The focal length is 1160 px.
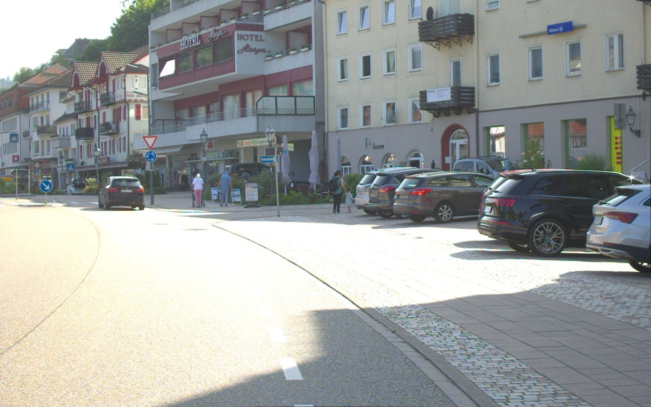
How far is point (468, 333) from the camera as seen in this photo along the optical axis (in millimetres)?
11654

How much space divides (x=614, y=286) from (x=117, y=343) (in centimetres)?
785

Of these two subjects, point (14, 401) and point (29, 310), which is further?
point (29, 310)

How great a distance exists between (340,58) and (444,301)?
56641 mm

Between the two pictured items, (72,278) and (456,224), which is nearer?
(72,278)

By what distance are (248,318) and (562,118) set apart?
42.8m

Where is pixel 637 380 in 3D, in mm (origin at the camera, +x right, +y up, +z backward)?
(2431, -1386, -8981)

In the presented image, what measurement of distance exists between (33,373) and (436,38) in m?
52.6

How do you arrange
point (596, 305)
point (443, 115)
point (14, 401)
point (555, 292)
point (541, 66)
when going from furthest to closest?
point (443, 115)
point (541, 66)
point (555, 292)
point (596, 305)
point (14, 401)

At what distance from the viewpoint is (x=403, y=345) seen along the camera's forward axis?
438 inches

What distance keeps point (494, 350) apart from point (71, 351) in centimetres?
385

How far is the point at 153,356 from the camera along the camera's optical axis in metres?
10.2

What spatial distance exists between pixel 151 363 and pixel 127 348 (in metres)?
0.88

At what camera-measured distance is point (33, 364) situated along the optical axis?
988 cm

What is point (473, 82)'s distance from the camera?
59598 mm

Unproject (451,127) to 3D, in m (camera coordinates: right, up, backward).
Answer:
(6.75, 3.78, -60.96)

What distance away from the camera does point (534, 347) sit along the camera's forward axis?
35.3 feet

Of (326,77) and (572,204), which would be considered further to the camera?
(326,77)

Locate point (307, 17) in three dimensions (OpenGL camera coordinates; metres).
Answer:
(-1.02, 11.61, -74.69)

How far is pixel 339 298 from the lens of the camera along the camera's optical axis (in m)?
15.6

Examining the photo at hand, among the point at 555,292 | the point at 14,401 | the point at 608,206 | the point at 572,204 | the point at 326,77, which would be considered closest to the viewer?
the point at 14,401

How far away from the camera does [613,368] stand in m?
9.52

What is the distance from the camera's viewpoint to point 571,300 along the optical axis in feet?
47.5
